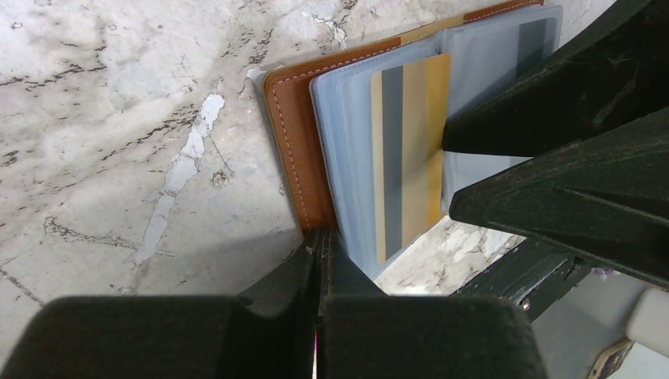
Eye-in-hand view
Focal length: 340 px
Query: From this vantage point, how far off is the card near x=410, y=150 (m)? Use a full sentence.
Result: Relative to the camera, the card near x=410, y=150 sits at a depth of 0.15 m.
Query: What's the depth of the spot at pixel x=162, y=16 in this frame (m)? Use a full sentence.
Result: From the lens, the spot at pixel x=162, y=16 is about 0.10 m away.
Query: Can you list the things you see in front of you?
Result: I see an open brown card holder with clear plastic sleeves, a striped card, my black gripper fingers and a marble-patterned surface.
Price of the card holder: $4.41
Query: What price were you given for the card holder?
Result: The price given for the card holder is $4.41.
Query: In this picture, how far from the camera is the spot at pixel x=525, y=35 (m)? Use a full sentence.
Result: The spot at pixel x=525, y=35 sits 0.16 m from the camera.
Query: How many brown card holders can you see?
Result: Just one.
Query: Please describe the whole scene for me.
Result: A brown card holder with pale stitching lies open on a white and grey marble-patterned surface, showing its clear plastic sleeves and a card with a dark stripe. My black gripper fingers reach in from the right and the bottom of the view. Beyond the edge of the surface, part of a lower area is visible in the bottom right corner.
